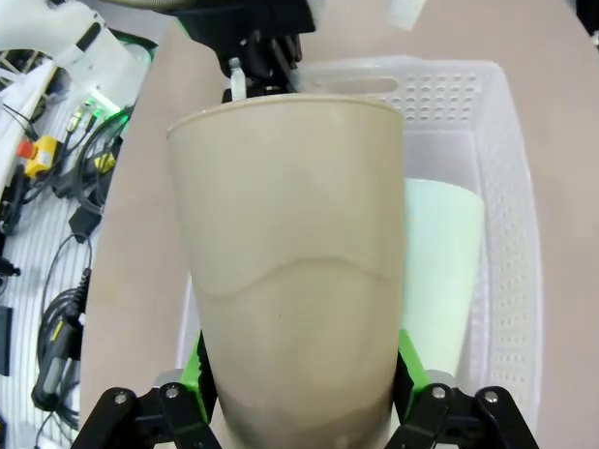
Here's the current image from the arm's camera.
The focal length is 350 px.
- deeper object, the mint cup seen at (442, 270) vs the point at (74, 86): point at (74, 86)
- deeper object, the point at (496, 44) vs the point at (490, 132): point at (496, 44)
- deeper object, the point at (490, 129) vs the point at (216, 173): point at (490, 129)
- depth reading for the point at (564, 403) (cm): 18.6
- real distance the point at (496, 44) to the mint cup seen at (442, 270) (cm): 29.6
- the point at (490, 132)–the point at (564, 403) distance (cm): 21.9
- sensor-to-point at (463, 346) distance (cm): 22.5
